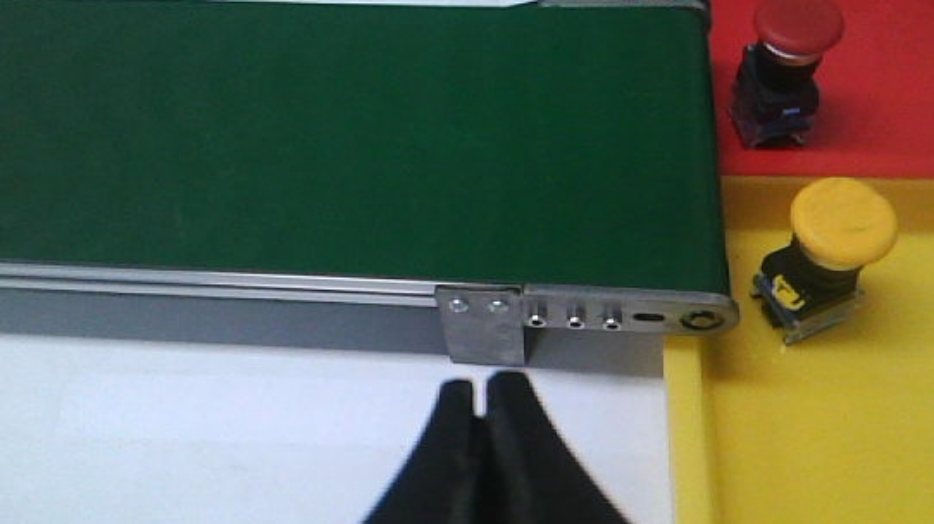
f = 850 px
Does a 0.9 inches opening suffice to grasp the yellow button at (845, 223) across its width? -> no
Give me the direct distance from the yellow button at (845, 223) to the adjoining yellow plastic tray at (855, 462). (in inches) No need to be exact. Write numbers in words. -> four inches
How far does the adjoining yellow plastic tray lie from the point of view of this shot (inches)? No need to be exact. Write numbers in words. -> fourteen inches
